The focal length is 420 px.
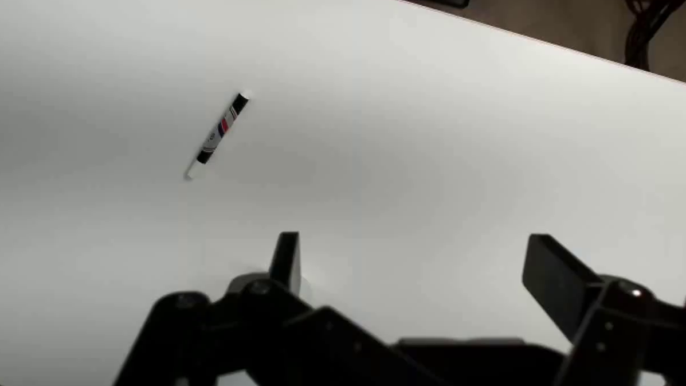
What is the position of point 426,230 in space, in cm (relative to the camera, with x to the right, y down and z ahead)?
(11.8, 5.4, 59.9)

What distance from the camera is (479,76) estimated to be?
54.1 cm

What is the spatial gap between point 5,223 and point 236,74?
453 mm

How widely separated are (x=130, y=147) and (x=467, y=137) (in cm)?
47.8

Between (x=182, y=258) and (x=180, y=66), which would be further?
(x=182, y=258)

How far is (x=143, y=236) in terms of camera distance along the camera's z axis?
64.2 centimetres

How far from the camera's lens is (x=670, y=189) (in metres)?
0.55

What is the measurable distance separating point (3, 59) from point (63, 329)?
16.93 inches

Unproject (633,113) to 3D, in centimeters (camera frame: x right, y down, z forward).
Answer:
(36.4, -10.0, 53.4)

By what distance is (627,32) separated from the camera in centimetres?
137.2

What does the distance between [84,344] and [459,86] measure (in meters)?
0.72

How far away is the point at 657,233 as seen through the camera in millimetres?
569

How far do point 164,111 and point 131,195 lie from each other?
140mm

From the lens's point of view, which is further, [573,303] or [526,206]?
[526,206]

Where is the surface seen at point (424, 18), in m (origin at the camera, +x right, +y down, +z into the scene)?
(0.101, -0.218, 0.531)

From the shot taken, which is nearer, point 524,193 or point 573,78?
point 573,78

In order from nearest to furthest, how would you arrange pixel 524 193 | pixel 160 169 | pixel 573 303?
pixel 573 303 < pixel 524 193 < pixel 160 169

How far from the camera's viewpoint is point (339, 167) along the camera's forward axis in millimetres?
589

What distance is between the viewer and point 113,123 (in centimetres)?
60.3

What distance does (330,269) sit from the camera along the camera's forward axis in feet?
2.06

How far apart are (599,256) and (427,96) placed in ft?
1.07

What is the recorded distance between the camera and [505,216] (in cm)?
58.3

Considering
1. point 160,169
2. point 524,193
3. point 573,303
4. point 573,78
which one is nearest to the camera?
point 573,303
